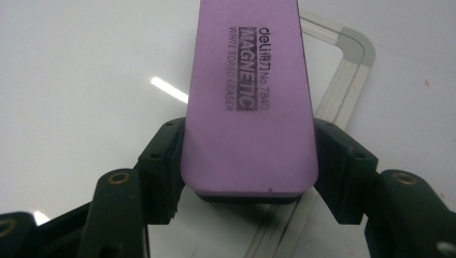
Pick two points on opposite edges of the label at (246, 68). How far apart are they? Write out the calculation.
Physical span ≈ 1.7 cm
Endpoints: (228, 68), (270, 69)
Span in pixels = sqrt((270 - 228)^2 + (69 - 68)^2) = 42 px
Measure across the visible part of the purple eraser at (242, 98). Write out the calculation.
Physical span ≈ 4.7 cm
Endpoints: (189, 98), (309, 98)
Span in pixels = 309 - 189 = 120 px
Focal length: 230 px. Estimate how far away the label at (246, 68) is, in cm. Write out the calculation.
Depth = focal length * physical span / span in pixels = 230 * 1.7 / 42 = 9.3 cm
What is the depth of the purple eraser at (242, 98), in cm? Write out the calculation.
Depth = focal length * physical span / span in pixels = 230 * 4.7 / 120 = 9.0 cm
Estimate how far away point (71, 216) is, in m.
0.063
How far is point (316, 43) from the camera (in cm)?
15.1
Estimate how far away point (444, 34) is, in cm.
16.7
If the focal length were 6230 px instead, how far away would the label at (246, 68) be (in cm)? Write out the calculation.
Depth = focal length * physical span / span in pixels = 6230 * 1.7 / 42 = 252.2 cm
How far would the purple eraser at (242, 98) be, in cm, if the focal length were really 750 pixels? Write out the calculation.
Depth = focal length * physical span / span in pixels = 750 * 4.7 / 120 = 29.4 cm
